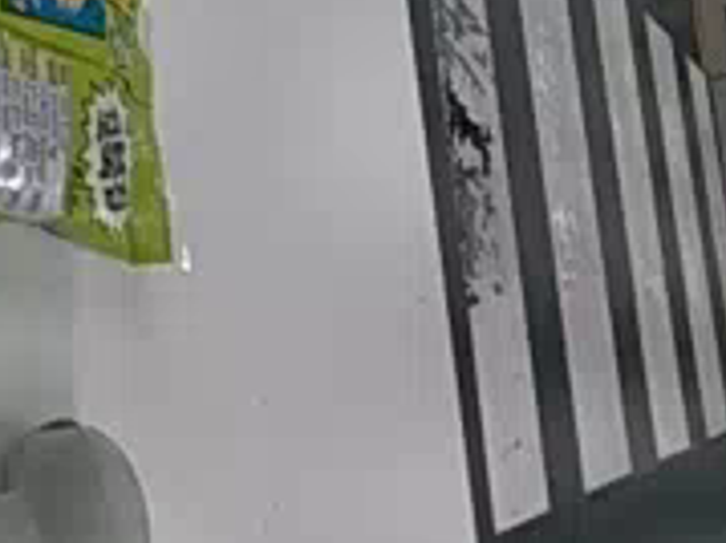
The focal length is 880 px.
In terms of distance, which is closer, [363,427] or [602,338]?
[363,427]

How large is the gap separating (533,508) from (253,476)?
239.4 centimetres

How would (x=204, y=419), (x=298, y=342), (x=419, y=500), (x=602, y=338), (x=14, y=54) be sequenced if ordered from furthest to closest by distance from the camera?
(x=602, y=338) → (x=419, y=500) → (x=298, y=342) → (x=204, y=419) → (x=14, y=54)

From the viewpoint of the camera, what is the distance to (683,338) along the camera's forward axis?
4549 mm

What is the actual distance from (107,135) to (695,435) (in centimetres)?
454.9

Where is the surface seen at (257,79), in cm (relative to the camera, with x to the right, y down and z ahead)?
(-5.8, -10.2, 46.9)

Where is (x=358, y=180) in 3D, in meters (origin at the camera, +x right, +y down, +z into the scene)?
(-0.005, -0.055, 0.542)

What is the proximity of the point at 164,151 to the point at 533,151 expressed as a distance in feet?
9.31

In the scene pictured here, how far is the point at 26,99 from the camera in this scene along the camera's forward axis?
0.27 metres

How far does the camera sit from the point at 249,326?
429 millimetres

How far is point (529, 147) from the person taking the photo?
3095mm

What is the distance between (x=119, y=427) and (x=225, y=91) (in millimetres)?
186

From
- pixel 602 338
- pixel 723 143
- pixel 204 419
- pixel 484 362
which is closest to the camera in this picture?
pixel 204 419

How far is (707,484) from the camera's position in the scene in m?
4.53

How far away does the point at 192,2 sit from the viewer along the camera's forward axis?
43.5 centimetres

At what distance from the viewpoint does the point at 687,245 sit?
4.91 m

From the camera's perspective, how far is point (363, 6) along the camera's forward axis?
1.912 feet

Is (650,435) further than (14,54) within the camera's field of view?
Yes

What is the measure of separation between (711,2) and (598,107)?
2848mm

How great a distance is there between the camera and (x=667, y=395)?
413.5 cm

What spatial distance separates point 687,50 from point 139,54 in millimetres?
5888

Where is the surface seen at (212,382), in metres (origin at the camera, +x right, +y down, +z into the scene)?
(-0.070, 0.051, 0.399)

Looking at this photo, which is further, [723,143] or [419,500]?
[723,143]
